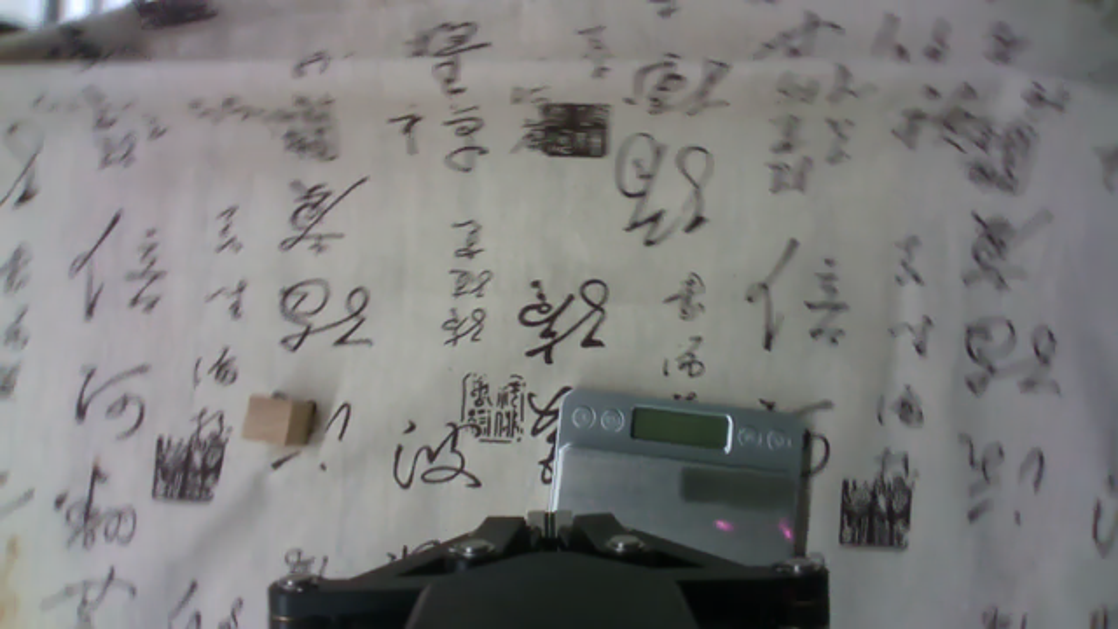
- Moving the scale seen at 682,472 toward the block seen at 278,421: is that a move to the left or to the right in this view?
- left
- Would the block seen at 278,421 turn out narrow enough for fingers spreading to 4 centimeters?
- yes
